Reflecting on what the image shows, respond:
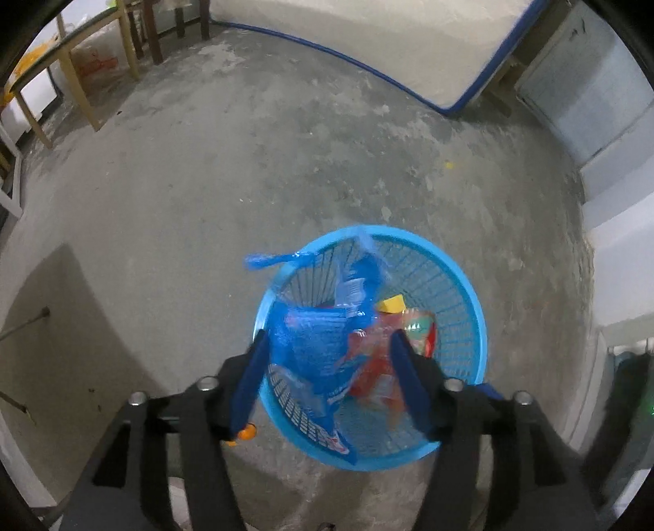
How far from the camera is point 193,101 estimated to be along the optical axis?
1.724ft

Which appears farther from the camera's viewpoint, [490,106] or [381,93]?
[490,106]

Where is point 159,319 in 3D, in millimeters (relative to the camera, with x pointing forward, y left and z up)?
(371, 298, -78)

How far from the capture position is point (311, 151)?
526 mm

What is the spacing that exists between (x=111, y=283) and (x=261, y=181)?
14.87 inches

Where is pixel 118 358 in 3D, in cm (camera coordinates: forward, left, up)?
(33.2, 38.9, -15.4)

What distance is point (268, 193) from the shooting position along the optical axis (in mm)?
476

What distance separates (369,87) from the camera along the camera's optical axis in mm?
660

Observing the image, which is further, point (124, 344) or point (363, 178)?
point (363, 178)

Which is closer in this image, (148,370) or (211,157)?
(148,370)

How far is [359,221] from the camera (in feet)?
1.62

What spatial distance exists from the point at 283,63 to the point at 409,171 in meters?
0.60

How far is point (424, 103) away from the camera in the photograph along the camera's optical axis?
0.69 metres

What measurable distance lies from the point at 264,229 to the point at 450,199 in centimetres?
45.6

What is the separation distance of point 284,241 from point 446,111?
29.34 inches

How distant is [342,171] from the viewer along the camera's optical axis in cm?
52.4

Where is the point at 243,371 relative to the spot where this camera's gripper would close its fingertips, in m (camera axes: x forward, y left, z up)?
(-0.044, 0.031, -0.001)

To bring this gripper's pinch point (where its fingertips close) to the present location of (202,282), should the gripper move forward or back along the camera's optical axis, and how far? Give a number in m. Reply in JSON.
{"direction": "forward", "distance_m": 0.275}

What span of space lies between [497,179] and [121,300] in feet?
3.48

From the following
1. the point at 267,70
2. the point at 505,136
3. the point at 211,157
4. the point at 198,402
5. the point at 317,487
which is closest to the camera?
the point at 198,402

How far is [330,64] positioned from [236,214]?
0.71 meters

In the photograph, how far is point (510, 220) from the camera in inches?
23.84

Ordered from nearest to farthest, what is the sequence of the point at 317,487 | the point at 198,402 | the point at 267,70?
the point at 198,402 < the point at 317,487 < the point at 267,70

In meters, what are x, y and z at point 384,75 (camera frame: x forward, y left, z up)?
(0.687, -0.210, 0.728)

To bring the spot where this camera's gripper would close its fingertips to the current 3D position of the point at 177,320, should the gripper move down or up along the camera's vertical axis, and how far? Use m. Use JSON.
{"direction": "down", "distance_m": 0.043}

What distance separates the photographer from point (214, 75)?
0.57m

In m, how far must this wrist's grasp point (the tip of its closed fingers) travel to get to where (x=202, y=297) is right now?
0.34
